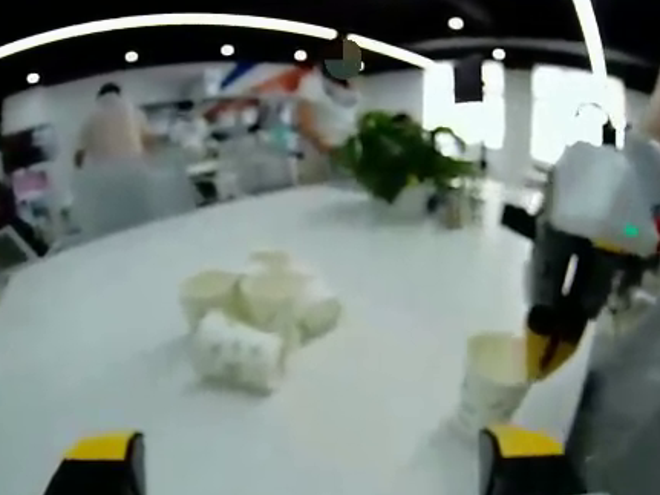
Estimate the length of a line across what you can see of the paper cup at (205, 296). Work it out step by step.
Real span ≈ 7.1 cm
Endpoints: (182, 308), (236, 282)
Span in the image = sqrt((236 - 182)^2 + (308 - 282)^2) = 60 px
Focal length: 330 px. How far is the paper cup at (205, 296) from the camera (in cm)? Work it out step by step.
Depth = focal length * real span / span in the image = 330 * 7.1 / 60 = 39.0 cm
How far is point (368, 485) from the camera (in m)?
0.23
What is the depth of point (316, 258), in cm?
65.4
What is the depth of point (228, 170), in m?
2.56
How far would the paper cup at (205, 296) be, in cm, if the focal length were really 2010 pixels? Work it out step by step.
Depth = focal length * real span / span in the image = 2010 * 7.1 / 60 = 237.8 cm
